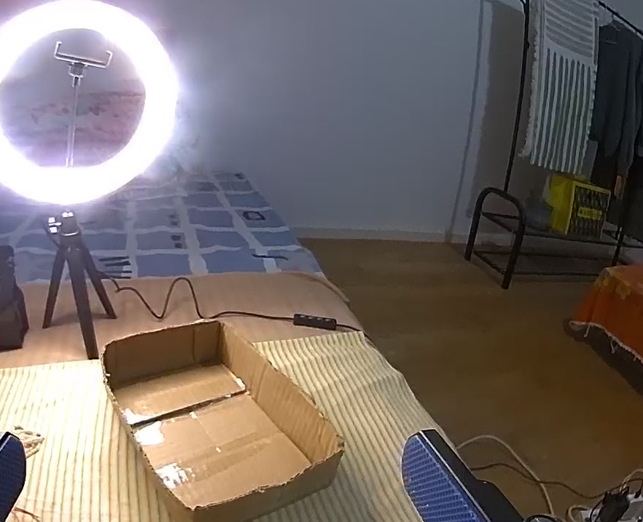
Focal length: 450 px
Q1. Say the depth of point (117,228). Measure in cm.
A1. I'd say 105.1 cm.

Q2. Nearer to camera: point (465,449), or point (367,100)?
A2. Point (465,449) is nearer the lens.

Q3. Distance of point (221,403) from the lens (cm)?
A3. About 49.7 cm from the camera.

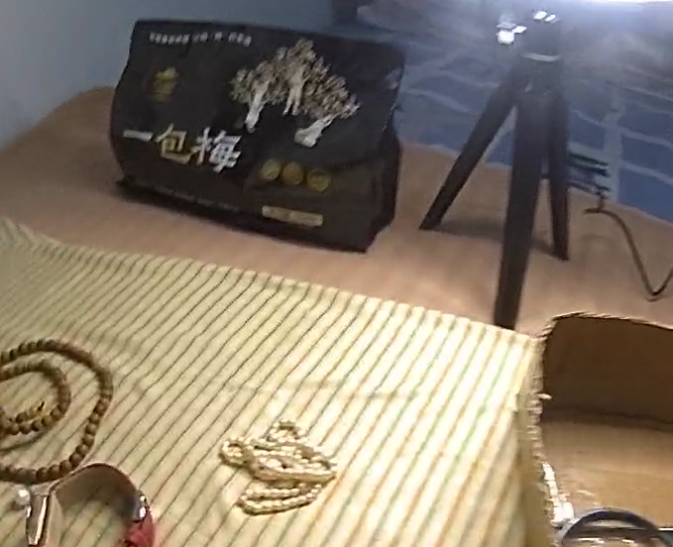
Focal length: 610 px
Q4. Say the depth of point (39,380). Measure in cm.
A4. I'd say 32.5 cm.

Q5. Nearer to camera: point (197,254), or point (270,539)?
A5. Point (270,539) is nearer the lens.

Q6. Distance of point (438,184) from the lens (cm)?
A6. About 55.1 cm from the camera.

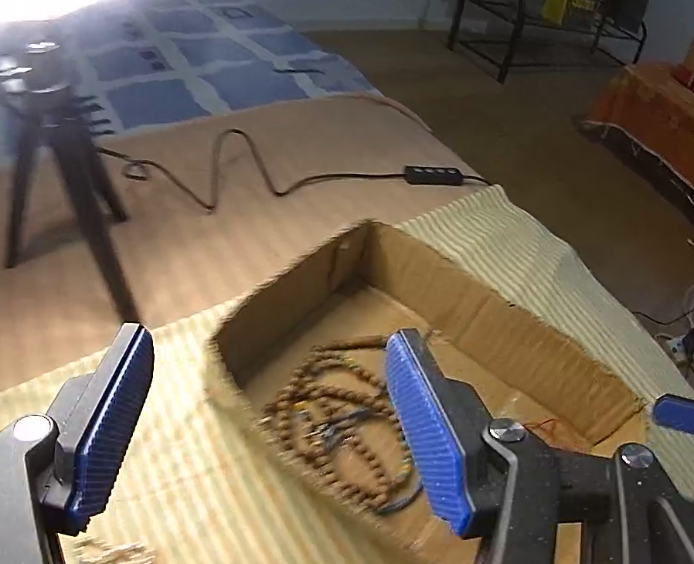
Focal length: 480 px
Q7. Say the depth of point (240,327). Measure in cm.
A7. I'd say 27.5 cm.

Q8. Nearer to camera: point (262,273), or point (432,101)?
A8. Point (262,273) is nearer the lens.

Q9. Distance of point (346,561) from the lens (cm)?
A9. About 24.2 cm from the camera.

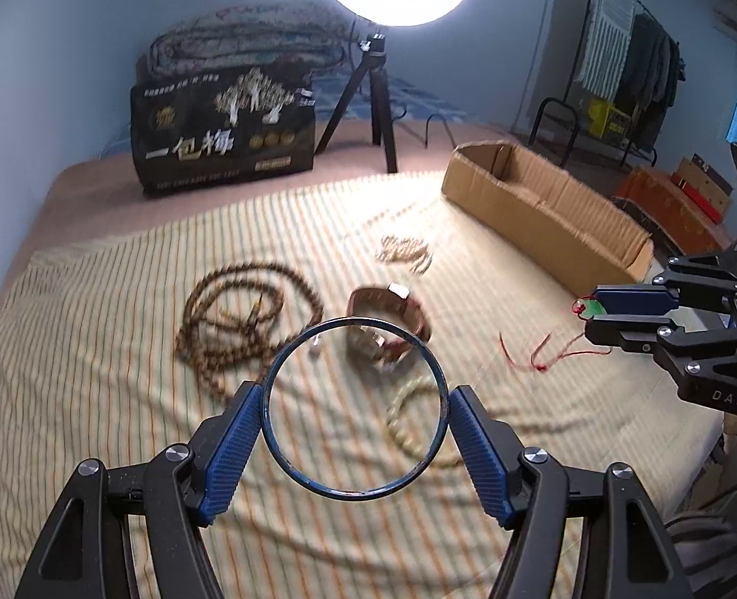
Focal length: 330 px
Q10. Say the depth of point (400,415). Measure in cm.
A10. I'd say 19.9 cm.

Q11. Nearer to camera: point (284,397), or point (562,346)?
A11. Point (284,397) is nearer the lens.

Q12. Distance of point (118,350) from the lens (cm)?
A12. About 19.2 cm from the camera.

